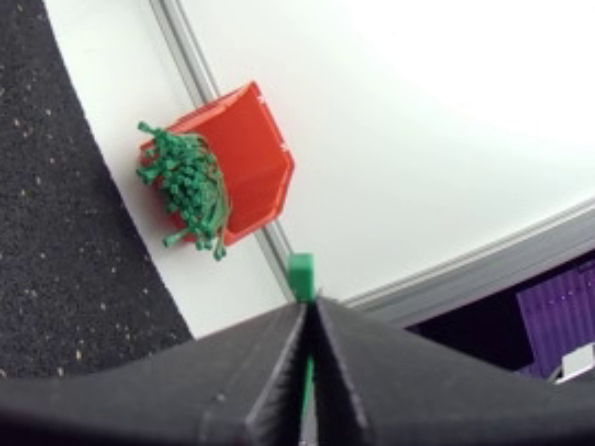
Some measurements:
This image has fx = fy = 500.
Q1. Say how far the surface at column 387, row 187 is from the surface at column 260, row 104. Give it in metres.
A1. 0.271 metres

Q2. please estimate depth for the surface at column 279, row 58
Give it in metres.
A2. 0.798 metres

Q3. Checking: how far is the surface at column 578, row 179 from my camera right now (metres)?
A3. 0.786 metres

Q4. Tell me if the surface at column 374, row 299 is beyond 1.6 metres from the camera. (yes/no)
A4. No

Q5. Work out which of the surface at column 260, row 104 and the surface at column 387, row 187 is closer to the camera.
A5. The surface at column 260, row 104

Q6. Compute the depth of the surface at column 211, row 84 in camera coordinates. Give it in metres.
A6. 0.813 metres

